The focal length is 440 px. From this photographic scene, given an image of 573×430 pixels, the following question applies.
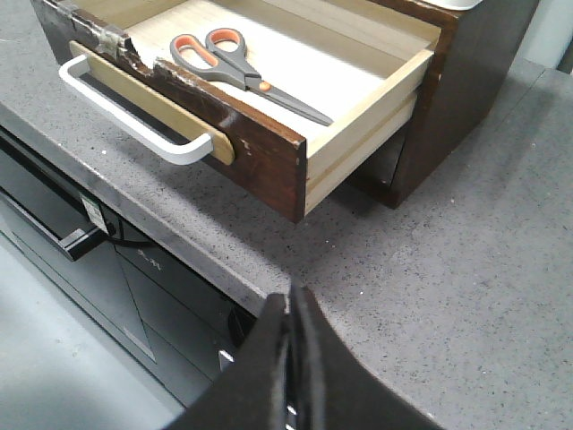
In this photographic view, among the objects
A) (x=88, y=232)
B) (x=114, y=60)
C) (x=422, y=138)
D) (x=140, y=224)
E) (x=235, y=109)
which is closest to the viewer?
(x=235, y=109)

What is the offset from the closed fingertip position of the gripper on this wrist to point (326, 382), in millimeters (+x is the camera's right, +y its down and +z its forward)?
(4, -3, -44)

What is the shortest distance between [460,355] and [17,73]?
2.119 ft

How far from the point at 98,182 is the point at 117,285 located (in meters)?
0.36

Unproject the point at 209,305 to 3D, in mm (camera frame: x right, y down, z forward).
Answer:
(-95, 128, 561)

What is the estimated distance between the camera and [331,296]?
39.8cm

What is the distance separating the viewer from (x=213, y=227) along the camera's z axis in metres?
0.45

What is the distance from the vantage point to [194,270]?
52.6cm

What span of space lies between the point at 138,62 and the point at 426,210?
12.57 inches

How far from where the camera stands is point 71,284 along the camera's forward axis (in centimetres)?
113.7

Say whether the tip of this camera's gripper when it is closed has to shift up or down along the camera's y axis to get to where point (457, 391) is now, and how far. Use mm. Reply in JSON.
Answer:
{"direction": "down", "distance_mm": 113}

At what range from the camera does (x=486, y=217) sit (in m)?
0.47

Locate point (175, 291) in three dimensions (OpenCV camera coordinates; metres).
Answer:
(-0.150, 0.121, 0.614)

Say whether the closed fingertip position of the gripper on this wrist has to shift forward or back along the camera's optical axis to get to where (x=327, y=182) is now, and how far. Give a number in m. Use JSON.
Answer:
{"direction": "forward", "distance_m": 0.204}

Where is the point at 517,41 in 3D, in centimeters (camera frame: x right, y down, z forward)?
(26.7, -18.7, 51.0)

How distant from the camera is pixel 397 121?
374mm

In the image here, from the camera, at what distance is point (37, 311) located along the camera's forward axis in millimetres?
1322

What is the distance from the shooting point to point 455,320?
1.272ft

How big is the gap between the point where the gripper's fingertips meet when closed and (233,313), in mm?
433

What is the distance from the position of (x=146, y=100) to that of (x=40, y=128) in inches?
10.21

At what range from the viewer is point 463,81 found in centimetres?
41.8

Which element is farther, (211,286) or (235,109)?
(211,286)

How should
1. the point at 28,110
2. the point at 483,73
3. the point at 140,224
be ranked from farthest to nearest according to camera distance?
the point at 28,110 > the point at 140,224 > the point at 483,73

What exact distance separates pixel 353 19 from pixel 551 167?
11.90 inches

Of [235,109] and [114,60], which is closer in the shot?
[235,109]

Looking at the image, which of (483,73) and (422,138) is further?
(483,73)

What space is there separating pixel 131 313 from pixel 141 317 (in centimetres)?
4.4
